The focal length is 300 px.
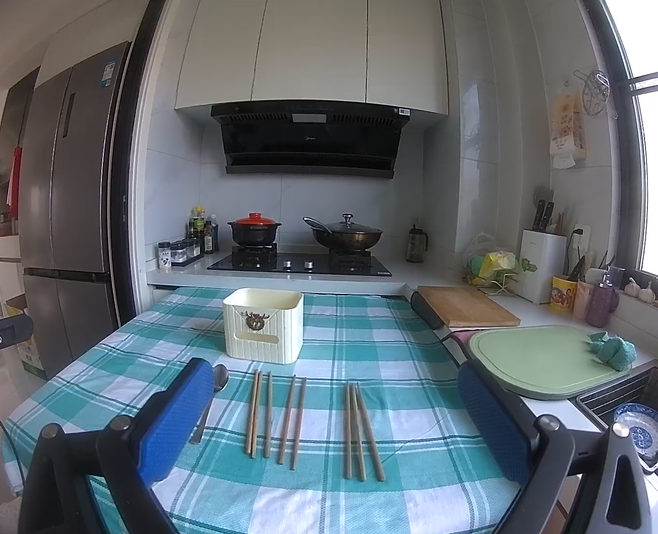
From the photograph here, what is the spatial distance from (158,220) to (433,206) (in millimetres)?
1292

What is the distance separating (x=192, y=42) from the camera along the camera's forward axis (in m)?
1.027

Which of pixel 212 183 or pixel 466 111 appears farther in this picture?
pixel 212 183

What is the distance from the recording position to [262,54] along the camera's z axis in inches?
41.85

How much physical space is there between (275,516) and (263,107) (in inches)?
52.73

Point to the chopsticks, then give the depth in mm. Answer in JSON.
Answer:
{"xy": [287, 417], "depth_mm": 429}

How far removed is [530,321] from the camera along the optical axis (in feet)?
2.232

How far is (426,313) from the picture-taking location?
31.49 inches

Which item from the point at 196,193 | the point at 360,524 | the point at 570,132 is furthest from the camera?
the point at 196,193

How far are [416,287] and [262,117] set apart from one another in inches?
39.08

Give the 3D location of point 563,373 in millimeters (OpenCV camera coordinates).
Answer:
(428, 194, 387)

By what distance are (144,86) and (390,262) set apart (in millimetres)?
1384

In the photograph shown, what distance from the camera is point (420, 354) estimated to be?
0.653 meters

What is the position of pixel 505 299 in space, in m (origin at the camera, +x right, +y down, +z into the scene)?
(0.605, 0.109, 0.879)

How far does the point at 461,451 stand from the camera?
0.337 metres

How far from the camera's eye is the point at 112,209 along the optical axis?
3.020 ft

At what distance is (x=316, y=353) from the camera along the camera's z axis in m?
0.653

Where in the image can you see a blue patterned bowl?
(642, 429)

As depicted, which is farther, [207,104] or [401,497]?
[207,104]

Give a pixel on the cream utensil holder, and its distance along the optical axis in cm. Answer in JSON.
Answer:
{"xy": [263, 326], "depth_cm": 58.0}
